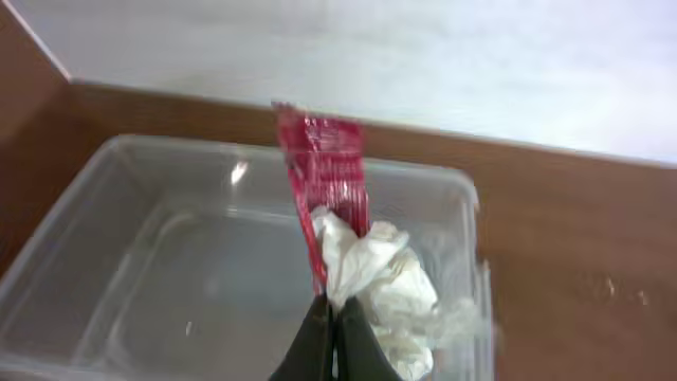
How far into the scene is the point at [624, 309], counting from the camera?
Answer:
Around 31 centimeters.
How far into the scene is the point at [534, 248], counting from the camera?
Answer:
Around 35 centimeters.
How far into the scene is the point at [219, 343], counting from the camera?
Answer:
Around 31 centimeters.
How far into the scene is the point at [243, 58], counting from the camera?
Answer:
Around 43 centimeters.
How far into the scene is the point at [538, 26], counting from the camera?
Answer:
Around 32 centimeters.
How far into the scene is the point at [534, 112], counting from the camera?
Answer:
Around 40 centimeters.
